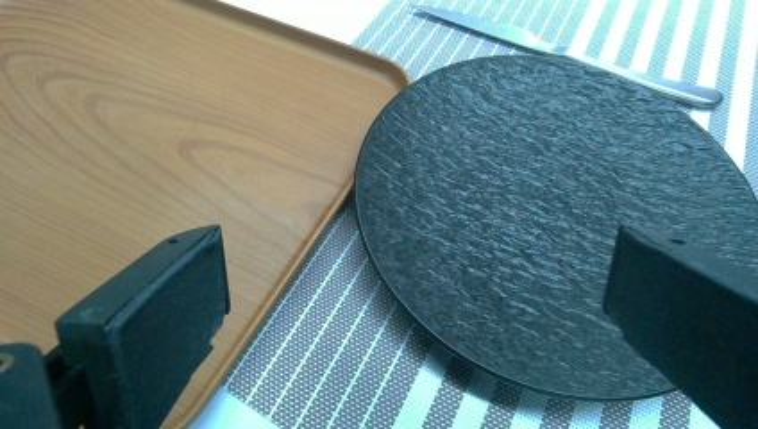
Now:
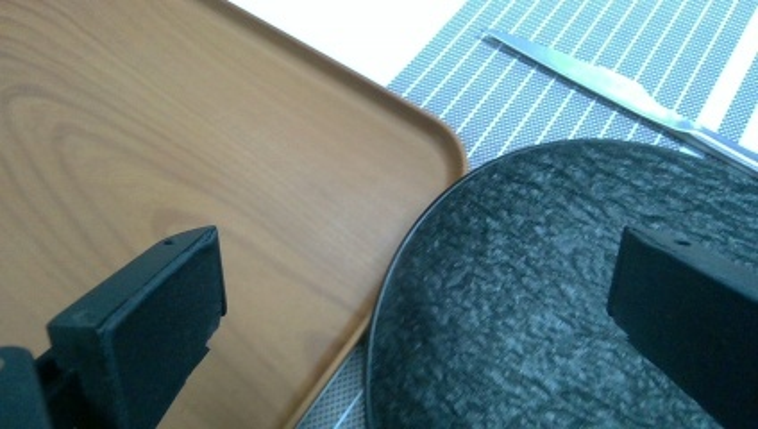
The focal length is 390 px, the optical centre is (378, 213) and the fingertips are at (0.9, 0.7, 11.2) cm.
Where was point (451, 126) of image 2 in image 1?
[397, 65]
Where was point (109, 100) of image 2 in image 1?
[129, 75]
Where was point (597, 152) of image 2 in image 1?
[498, 64]
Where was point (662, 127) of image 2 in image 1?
[545, 54]
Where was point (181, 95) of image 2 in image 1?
[187, 67]
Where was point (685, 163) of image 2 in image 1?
[559, 64]
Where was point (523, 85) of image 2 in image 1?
[446, 39]
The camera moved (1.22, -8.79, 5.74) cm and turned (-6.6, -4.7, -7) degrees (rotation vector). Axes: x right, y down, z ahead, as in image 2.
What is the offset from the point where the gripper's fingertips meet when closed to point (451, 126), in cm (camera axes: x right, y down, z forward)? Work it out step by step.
Same point in image 1: (397, 65)
Lens distortion: small
Corrected for the turn = (397, 65) rotated by (6.6, 4.7, 7) degrees = (453, 15)
Shift in y = 15 - 126 = -111 px
Pixels from centre = 15 - 213 = -198 px
Depth = (focal length * move down - pixels from centre * move ahead) / shift = (390 * (-8.79) - (-198) * 5.74) / (-111) = (-3428.1 - (-1136.52)) / (-111) = -2291.58 / (-111) = 20.6 cm
Right of the camera = (x - centre x) * depth / focal length = (451 - 378) * 20.6 / 390 = 3.9 cm
Down from the camera = (y - centre y) * depth / focal length = (126 - 213) * 20.6 / 390 = -4.6 cm
From the fingertips = (right, down, depth) - fingertips = (3.9, -4.6, 20.6) - (0.9, 0.7, 11.2) = (3.0, -5.3, 9.4) cm
Between the fingers? no
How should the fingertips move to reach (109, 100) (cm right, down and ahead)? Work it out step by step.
Same point in image 1: (129, 75)
Lens distortion: small
Corrected for the turn = (129, 75) rotated by (6.6, 4.7, 7) degrees = (181, 2)
Shift in y = 2 - 100 = -98 px
Pixels from centre = 2 - 213 = -211 px
Depth = (focal length * move down - pixels from centre * move ahead) / shift = (390 * (-8.79) - (-211) * 5.74) / (-98) = (-3428.1 - (-1211.14)) / (-98) = -2216.96 / (-98) = 22.6 cm
Right of the camera ≈ -15.7 cm
Down from the camera ≈ -6.7 cm
From the fingertips = (right, down, depth) - fingertips = (-15.7, -6.7, 22.6) - (0.9, 0.7, 11.2) = (-16.6, -7.4, 11.4) cm
Between the fingers? no
